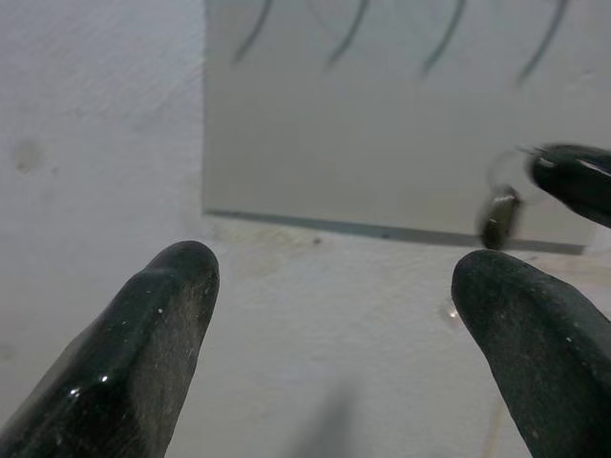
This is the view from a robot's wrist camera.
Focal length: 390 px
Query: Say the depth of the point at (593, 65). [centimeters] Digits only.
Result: 25
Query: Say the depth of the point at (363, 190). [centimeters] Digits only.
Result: 29
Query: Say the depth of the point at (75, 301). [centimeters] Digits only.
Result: 34
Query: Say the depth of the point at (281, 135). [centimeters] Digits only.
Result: 28
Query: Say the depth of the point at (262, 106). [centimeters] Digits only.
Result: 28
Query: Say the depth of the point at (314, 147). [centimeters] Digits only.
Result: 28
